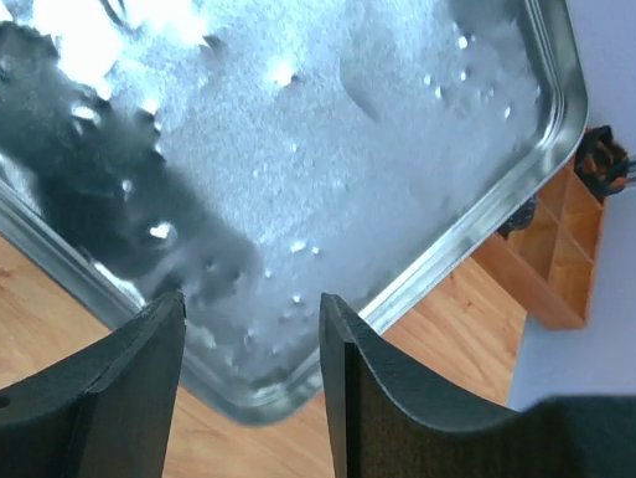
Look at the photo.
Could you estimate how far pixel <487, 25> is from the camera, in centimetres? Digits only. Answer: 19.5
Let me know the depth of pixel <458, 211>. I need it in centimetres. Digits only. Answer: 21.1
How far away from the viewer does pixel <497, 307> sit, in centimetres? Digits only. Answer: 62.4
